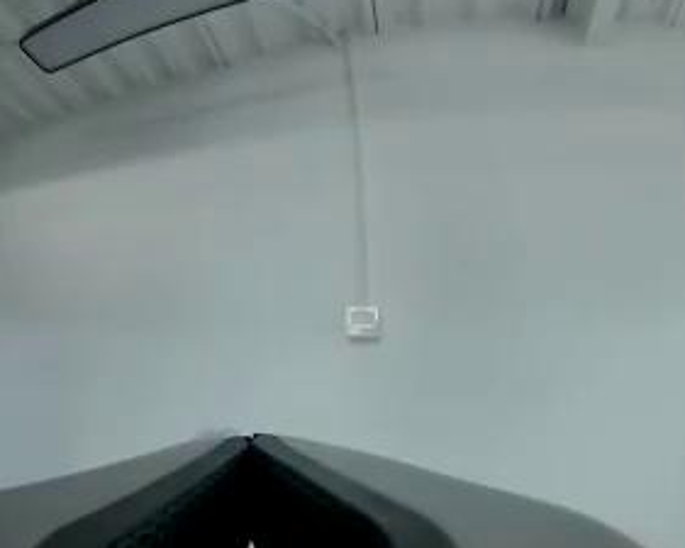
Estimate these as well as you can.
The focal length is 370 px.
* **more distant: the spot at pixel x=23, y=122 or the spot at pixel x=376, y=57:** The spot at pixel x=23, y=122
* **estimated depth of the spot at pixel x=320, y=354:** 1.04 m
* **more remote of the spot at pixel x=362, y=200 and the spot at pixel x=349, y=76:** The spot at pixel x=349, y=76
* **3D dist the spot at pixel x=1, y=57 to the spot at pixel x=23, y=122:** 0.57 m
